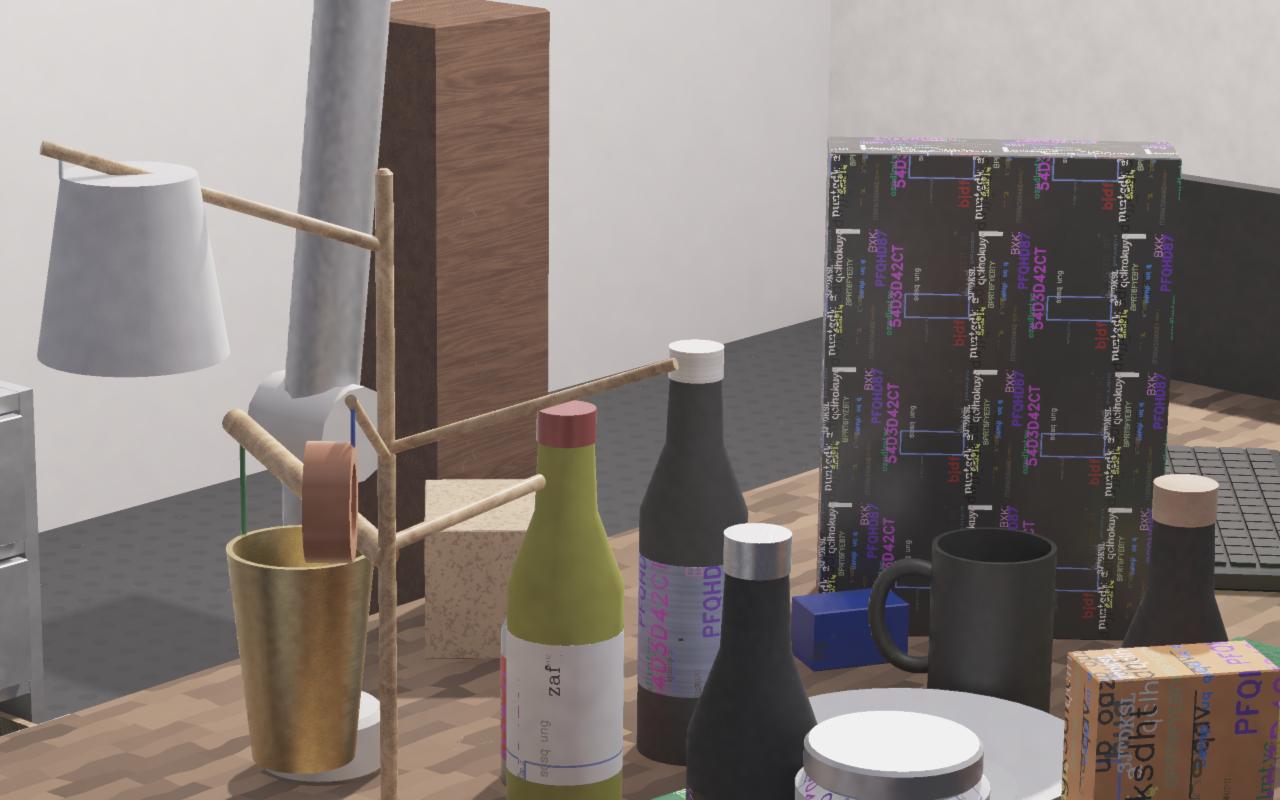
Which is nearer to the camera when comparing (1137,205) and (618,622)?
(618,622)

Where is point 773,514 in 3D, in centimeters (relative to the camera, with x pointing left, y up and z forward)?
(-9.3, -7.9, 228.9)

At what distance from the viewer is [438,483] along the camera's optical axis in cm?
206.4

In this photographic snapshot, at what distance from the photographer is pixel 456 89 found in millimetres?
3699

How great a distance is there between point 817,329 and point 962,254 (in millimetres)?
3991

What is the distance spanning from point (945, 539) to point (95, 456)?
301.9cm

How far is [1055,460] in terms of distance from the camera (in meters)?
2.01

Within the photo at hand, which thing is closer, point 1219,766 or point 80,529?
point 1219,766

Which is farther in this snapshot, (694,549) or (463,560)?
(463,560)

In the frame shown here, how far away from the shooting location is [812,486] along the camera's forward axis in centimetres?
235.7

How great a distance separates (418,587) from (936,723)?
95.22 inches

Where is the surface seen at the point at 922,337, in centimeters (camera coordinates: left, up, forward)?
(-17.0, 3.8, 199.0)

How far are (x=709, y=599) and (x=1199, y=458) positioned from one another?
0.69 metres

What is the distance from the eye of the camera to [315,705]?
160.0cm

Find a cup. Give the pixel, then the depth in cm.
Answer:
(131, 276), 141.2 cm

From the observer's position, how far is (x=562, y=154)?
17.822 ft

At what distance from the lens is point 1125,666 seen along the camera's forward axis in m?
1.46

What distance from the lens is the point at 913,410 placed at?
200.1 centimetres
